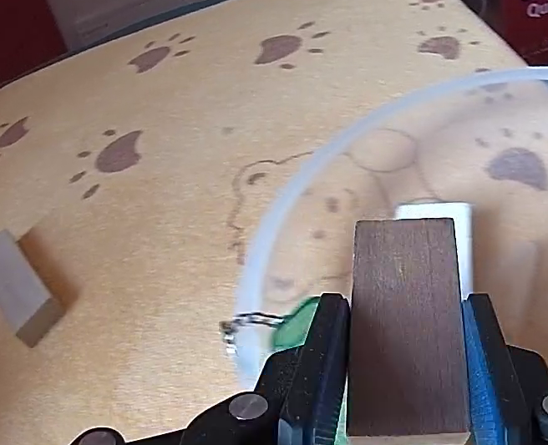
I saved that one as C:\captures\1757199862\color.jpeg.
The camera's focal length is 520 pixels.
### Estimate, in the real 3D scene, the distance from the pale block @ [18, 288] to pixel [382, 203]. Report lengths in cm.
20.1 cm

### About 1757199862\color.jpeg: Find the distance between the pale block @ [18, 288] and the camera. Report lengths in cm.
25.8 cm

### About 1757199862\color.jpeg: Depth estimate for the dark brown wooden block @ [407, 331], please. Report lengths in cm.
11.8 cm

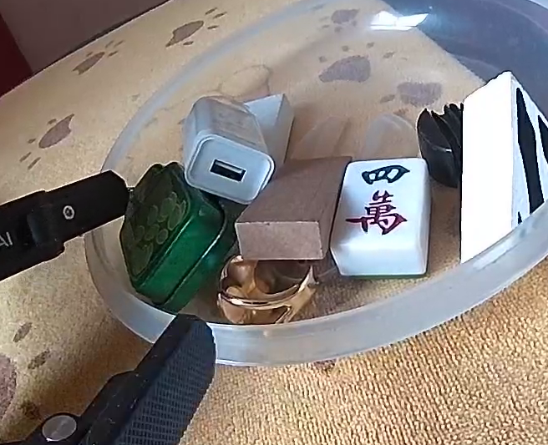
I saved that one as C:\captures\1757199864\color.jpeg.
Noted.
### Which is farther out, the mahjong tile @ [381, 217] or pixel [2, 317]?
pixel [2, 317]

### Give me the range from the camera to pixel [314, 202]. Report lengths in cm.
16.6 cm

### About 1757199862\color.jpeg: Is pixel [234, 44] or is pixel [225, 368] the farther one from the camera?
pixel [234, 44]

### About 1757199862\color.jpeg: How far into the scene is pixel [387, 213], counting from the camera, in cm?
23.5 cm

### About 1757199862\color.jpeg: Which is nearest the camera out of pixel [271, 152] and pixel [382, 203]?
pixel [382, 203]

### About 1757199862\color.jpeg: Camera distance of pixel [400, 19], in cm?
36.8 cm

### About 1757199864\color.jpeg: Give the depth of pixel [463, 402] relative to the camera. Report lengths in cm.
12.9 cm

